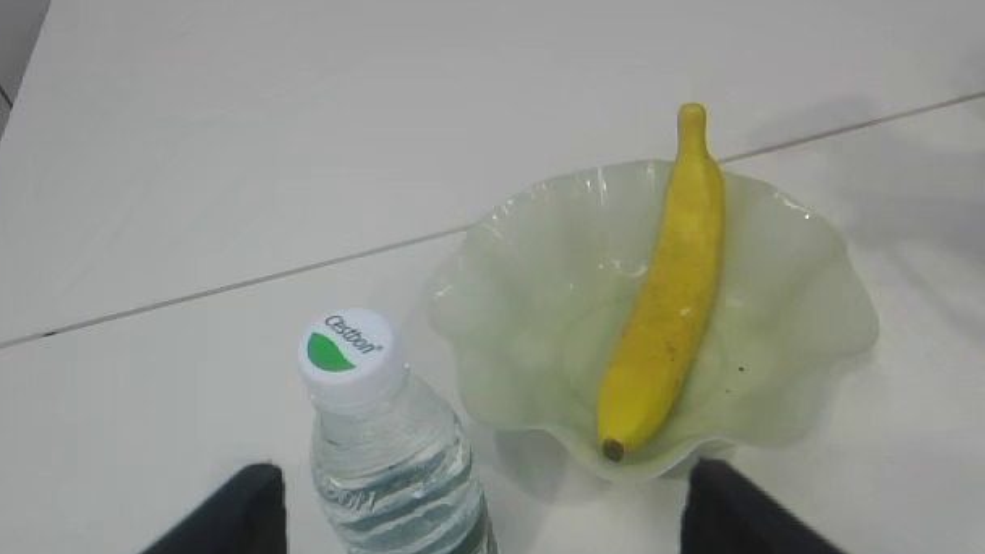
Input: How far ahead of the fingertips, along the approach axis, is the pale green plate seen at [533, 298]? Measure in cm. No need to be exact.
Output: 34 cm
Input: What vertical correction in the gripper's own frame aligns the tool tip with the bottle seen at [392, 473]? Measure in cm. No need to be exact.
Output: 7 cm down
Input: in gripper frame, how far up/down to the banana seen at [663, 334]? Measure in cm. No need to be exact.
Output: 9 cm down
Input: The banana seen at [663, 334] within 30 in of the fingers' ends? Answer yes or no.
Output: Yes
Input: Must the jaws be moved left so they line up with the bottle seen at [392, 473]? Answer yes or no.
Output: Yes
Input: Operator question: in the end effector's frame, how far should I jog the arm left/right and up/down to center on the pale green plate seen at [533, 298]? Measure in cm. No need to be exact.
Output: 3 cm to the right, 9 cm down
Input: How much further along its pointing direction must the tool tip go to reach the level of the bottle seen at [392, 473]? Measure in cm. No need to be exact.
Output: 13 cm
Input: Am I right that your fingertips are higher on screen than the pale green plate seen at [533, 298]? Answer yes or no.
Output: No
